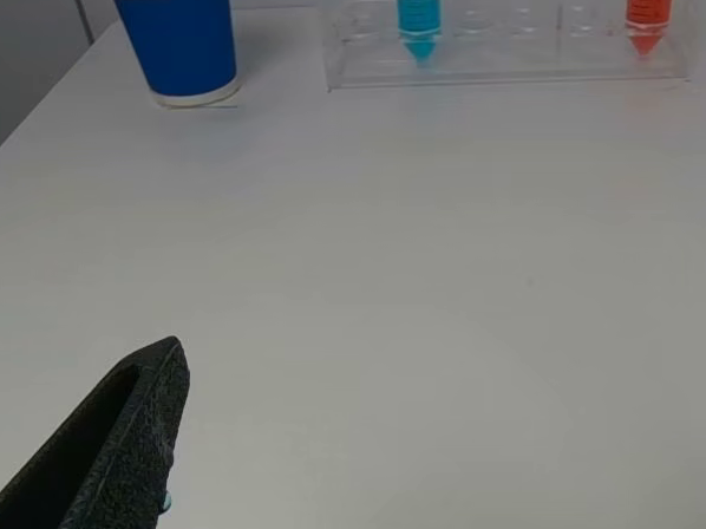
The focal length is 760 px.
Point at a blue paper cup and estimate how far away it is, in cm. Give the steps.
Position in the image: (176, 25)
Opposite edges: (127, 36), (233, 25)
Apparent size = √((233 − 127)² + (36 − 25)²) = 107 px
True size ≈ 6.5 cm
Depth = focal length × true size ÷ apparent size = 760 × 6.5 ÷ 107 = 46.2 cm
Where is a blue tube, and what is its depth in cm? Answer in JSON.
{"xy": [419, 10], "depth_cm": 49.3}
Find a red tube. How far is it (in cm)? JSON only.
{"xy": [648, 5], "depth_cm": 47.2}
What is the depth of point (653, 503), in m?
0.255
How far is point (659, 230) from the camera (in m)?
0.368
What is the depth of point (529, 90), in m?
0.487
